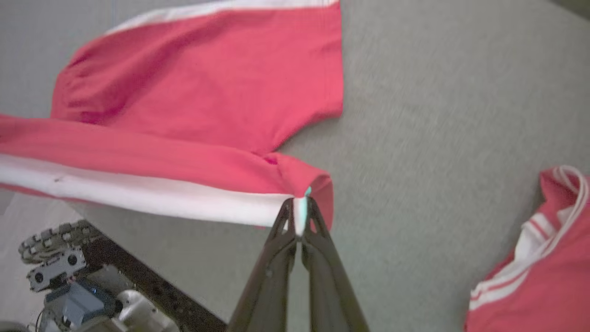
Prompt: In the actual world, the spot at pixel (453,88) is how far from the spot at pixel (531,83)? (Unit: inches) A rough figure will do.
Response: 3 in

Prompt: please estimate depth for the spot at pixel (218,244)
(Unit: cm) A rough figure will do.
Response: 24 cm

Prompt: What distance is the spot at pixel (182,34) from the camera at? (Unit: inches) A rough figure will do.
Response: 9 in

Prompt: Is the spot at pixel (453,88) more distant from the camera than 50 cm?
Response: No

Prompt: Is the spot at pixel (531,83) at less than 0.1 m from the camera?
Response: No

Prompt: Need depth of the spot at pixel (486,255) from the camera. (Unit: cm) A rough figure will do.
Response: 21 cm

